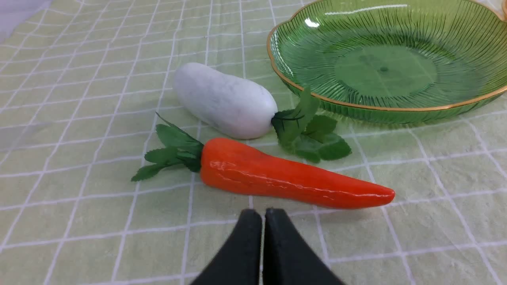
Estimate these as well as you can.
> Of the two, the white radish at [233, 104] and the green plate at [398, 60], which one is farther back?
green plate
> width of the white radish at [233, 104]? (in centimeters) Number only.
5.0
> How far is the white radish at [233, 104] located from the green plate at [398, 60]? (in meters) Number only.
0.215
